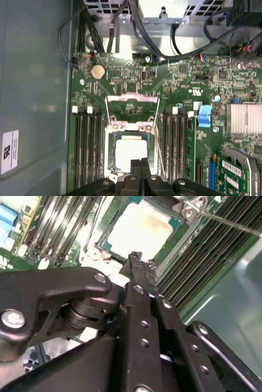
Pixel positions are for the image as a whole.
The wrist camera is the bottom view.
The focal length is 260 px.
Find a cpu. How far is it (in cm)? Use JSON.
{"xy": [140, 227], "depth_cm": 20.7}
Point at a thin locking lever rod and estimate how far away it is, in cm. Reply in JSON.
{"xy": [230, 223], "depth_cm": 20.9}
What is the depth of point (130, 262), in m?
0.16
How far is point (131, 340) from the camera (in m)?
0.08
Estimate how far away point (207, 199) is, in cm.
20.2
